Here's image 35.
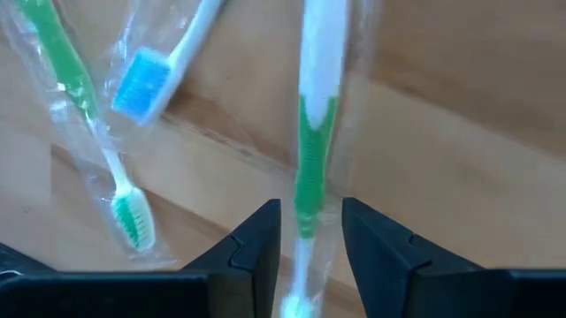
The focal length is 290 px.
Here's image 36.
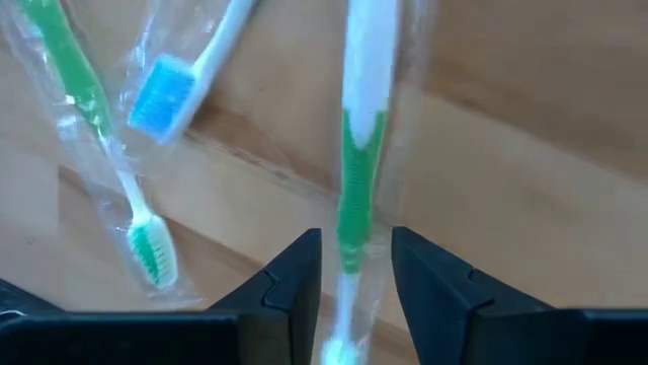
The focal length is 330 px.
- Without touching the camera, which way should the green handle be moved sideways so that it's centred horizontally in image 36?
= right
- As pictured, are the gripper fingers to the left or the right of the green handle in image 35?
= right
